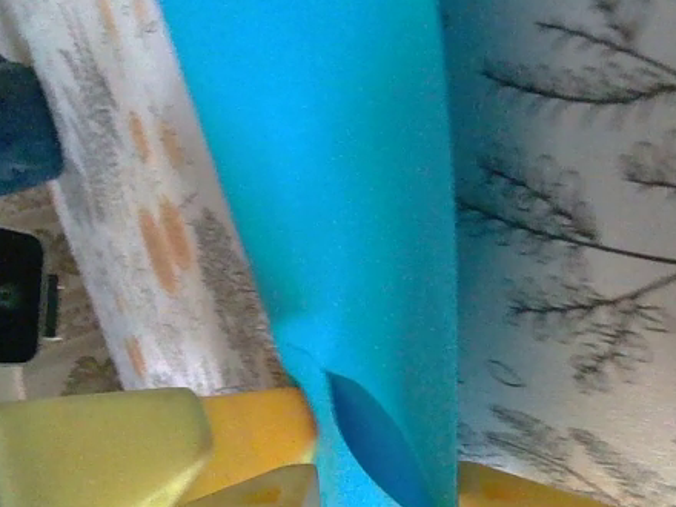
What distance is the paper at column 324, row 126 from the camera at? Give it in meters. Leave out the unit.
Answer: 0.098
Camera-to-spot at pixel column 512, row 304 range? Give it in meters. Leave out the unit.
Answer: 0.083
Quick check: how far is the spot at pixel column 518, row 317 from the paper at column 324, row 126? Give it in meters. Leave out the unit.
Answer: 0.043
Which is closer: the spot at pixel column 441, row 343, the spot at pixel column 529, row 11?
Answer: spot at pixel column 529, row 11
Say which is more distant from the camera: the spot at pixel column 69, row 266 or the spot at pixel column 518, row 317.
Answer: spot at pixel column 69, row 266
